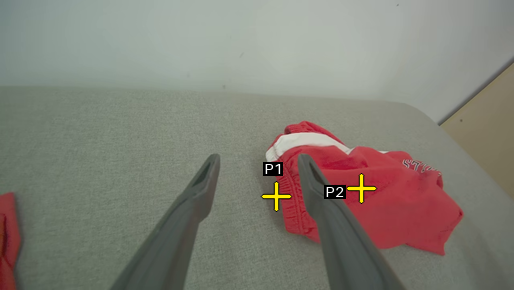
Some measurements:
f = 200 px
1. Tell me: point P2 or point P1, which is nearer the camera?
point P2
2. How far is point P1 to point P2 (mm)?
~86 mm
